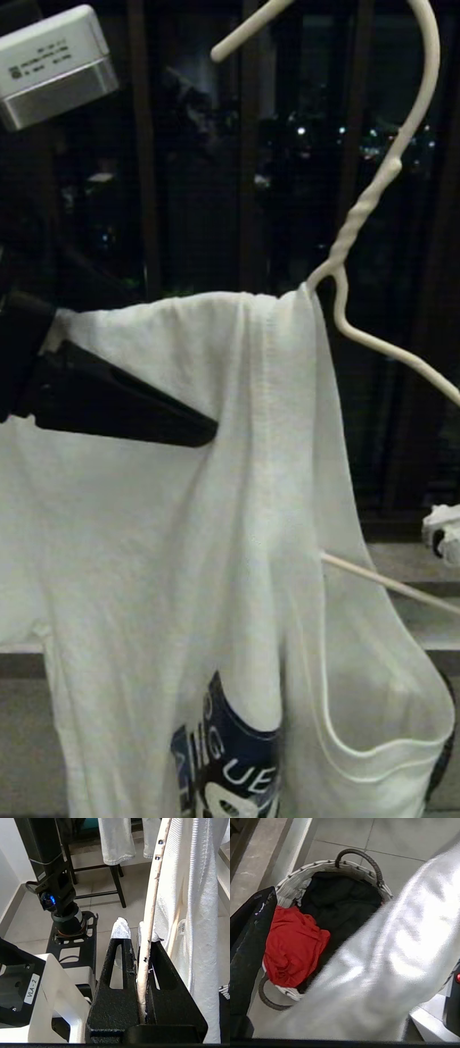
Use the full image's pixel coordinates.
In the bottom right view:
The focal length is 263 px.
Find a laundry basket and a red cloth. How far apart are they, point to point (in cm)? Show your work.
Laundry basket: at (318, 869), depth: about 73.4 cm
Red cloth: at (294, 947), depth: about 64.6 cm
Gap across the image: about 21.1 cm
Depth gap = 73.4 - 64.6 = 8.8 cm
Total distance = sqrt(gap across the image^2 + depth gap^2) = sqrt(21.1^2 + 8.8^2) = 22.9 cm
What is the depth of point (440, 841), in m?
1.07
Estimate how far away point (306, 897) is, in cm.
73.5
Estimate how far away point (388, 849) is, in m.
1.08
